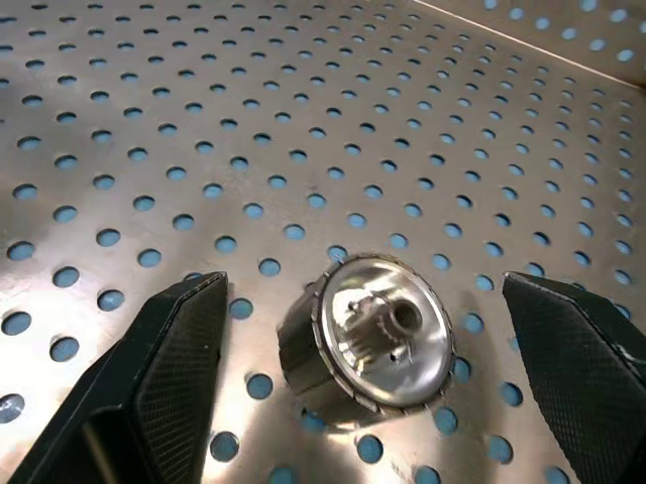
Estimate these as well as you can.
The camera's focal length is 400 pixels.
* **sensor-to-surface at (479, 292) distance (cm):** 12.7
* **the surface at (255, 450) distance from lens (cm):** 9.2
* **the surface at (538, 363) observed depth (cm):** 8.6
